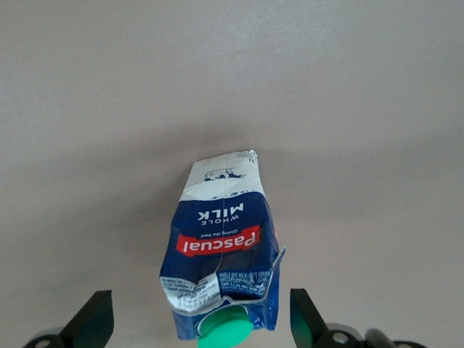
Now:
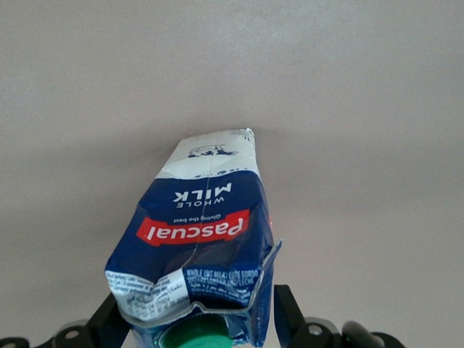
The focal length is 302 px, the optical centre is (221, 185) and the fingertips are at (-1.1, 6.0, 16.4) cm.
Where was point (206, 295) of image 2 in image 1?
[232, 291]
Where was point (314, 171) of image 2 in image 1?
[310, 183]
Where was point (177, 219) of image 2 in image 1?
[204, 234]
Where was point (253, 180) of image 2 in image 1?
[260, 200]
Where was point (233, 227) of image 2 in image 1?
[248, 239]
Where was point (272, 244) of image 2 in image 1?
[278, 251]
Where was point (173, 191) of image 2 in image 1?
[196, 211]
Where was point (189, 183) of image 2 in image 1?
[208, 203]
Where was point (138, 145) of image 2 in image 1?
[156, 167]
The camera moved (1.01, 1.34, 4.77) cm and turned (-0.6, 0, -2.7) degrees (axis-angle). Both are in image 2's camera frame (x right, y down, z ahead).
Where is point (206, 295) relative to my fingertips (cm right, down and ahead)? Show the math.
Same point in image 1: (232, 291)
Lens distortion: small
With the camera's turn undone = (232, 291) rotated by (0.6, 0, 2.7) degrees = (227, 288)
Disparity in x = 227 - 206 = 21 px
Pixels from centre = 227 - 221 = 6 px
Depth = (focal length * move right - pixels from centre * move ahead) / disparity = (302 * 1.01 - 6 * 4.77) / 21 = (305.02 - 28.62) / 21 = 276.4 / 21 = 13.2 cm
Right of the camera = (x - centre x) * depth / focal length = (206 - 221) * 13.2 / 302 = -0.7 cm
Down from the camera = (y - centre y) * depth / focal length = (295 - 185) * 13.2 / 302 = 4.8 cm
From the fingertips = (right, down, depth) - fingertips = (-0.7, 4.8, 13.2) - (-1.1, 6.0, 16.4) = (0.4, -1.2, -3.2) cm
If I closed now, would that point be between the fingertips? maybe
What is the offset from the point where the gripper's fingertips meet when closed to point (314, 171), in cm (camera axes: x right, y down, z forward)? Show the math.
Same point in image 1: (310, 183)
Lens distortion: small
With the camera's turn undone = (310, 183) rotated by (0.6, 0, 2.7) degrees = (310, 184)
Disparity in y = 184 - 171 = 13 px
Pixels from centre = 184 - 185 = -1 px
Depth = (focal length * move down - pixels from centre * move ahead) / disparity = (302 * 1.34 - (-1) * 4.77) / 13 = (404.68 - (-4.77)) / 13 = 409.45 / 13 = 31.5 cm
Right of the camera = (x - centre x) * depth / focal length = (314 - 221) * 31.5 / 302 = 9.7 cm
Down from the camera = (y - centre y) * depth / focal length = (171 - 185) * 31.5 / 302 = -1.5 cm
From the fingertips = (right, down, depth) - fingertips = (9.7, -1.5, 31.5) - (-1.1, 6.0, 16.4) = (10.8, -7.5, 15.1) cm
If I closed now, would that point be between the fingertips? no
